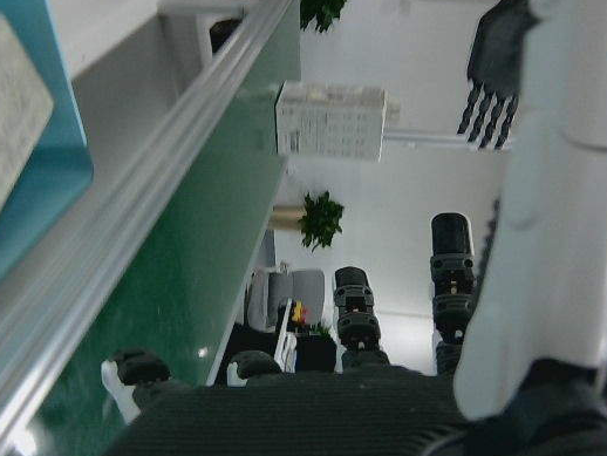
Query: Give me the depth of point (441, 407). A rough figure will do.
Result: 11 centimeters
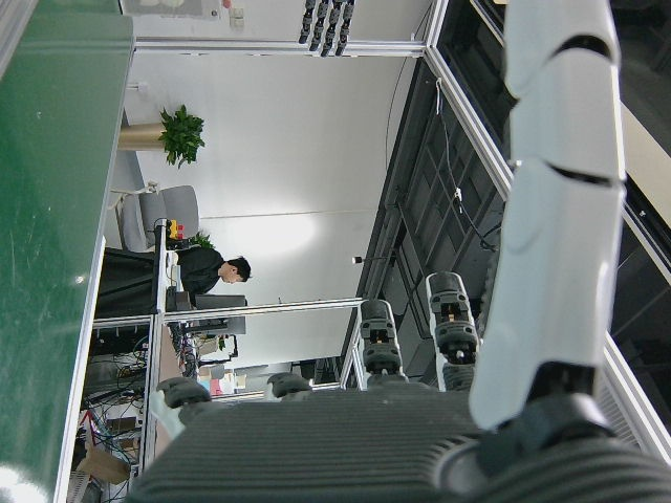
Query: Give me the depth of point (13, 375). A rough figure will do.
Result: 35 centimeters
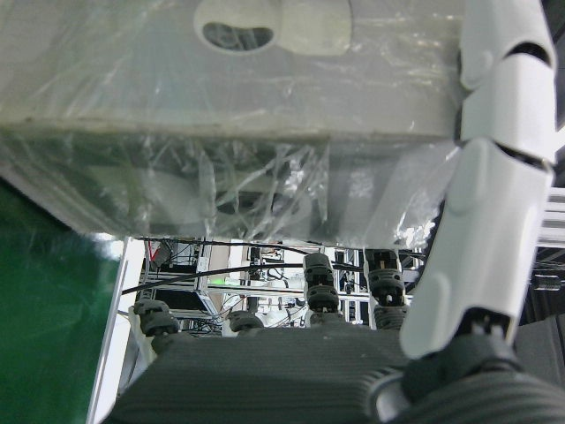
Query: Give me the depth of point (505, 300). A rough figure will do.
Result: 8 centimeters
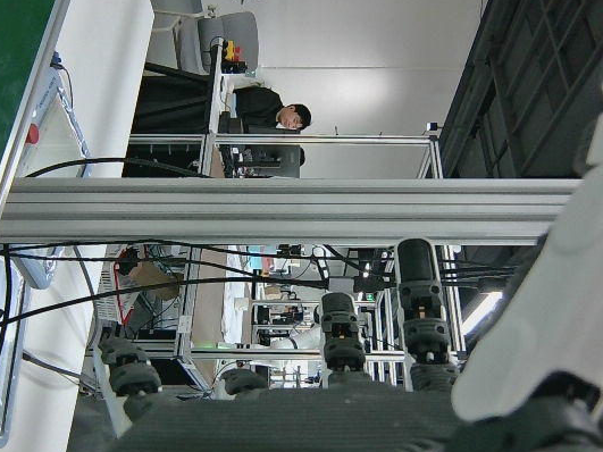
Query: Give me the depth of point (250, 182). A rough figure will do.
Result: 52 centimeters
